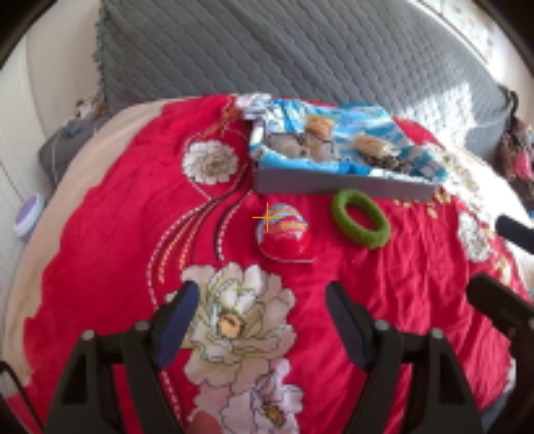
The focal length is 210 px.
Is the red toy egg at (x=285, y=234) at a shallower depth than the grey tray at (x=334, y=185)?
Yes
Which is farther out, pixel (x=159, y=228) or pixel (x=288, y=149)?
Pixel (x=288, y=149) is deeper.
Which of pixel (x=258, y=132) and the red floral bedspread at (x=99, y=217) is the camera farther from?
It's pixel (x=258, y=132).
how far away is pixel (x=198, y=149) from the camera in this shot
It's 291 mm away.
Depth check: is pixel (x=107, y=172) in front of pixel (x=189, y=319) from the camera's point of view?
No
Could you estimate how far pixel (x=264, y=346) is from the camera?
It's about 155 mm away.
